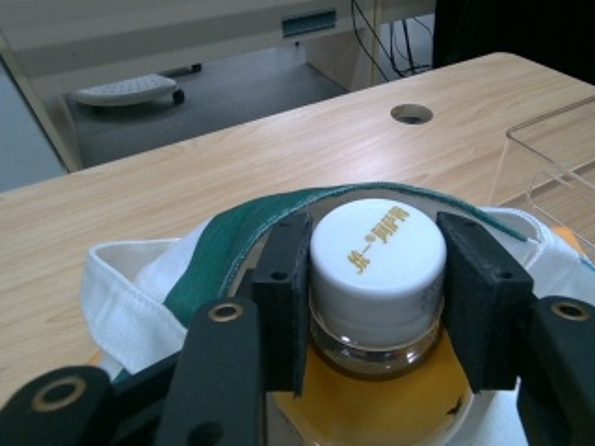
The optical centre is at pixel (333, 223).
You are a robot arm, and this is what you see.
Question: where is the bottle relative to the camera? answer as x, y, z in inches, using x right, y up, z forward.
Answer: (0.4, -1.4, 3.3)

